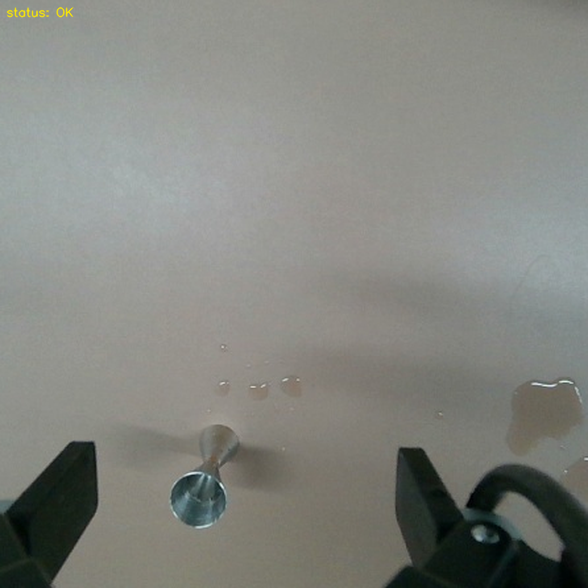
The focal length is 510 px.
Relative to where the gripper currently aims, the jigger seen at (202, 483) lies 5.7 centimetres to the left and 14.4 centimetres down.
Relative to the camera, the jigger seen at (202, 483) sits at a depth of 44.9 centimetres.
